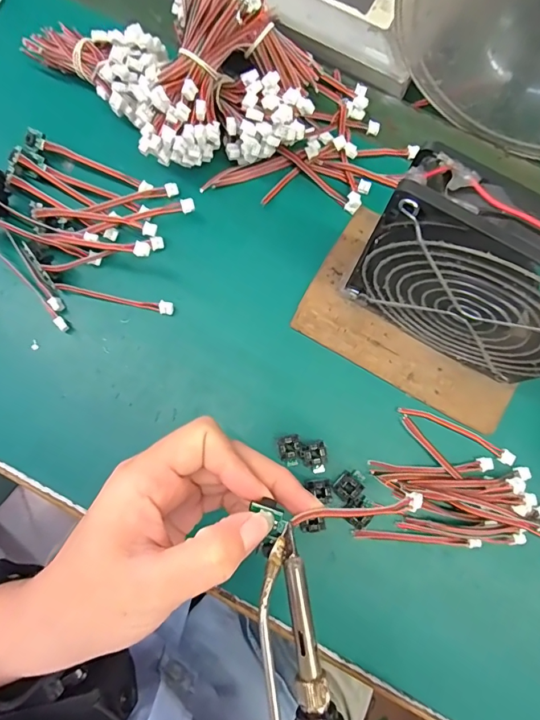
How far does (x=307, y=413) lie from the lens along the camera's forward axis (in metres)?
0.271

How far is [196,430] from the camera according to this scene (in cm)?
18.0

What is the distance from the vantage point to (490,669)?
24.7cm

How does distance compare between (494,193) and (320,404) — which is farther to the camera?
(320,404)

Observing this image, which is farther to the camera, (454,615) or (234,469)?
(454,615)

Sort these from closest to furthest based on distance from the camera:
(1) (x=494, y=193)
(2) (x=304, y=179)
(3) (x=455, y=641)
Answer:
1. (1) (x=494, y=193)
2. (3) (x=455, y=641)
3. (2) (x=304, y=179)

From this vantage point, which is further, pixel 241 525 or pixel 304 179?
pixel 304 179

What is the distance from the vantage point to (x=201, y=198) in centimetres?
29.6

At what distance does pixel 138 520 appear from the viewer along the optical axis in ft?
0.546

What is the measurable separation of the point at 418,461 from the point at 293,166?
213mm

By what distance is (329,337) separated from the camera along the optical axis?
0.276m

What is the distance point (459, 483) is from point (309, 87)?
0.275 metres

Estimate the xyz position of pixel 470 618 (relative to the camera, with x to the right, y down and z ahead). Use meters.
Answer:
(0.118, 0.153, 0.251)

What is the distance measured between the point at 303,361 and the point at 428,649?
0.603ft

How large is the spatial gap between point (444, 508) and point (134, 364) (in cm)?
21.0

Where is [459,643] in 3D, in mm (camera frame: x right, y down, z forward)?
(111, 166, 249)

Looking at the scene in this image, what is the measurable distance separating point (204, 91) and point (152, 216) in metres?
0.080

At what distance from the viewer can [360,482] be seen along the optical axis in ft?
0.843

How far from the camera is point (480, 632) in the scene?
0.822 feet

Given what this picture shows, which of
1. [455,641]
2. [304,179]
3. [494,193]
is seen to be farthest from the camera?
[304,179]

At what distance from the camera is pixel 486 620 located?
0.250 metres

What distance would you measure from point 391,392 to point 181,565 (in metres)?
0.167

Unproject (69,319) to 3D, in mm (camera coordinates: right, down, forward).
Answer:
(-131, -27, 281)
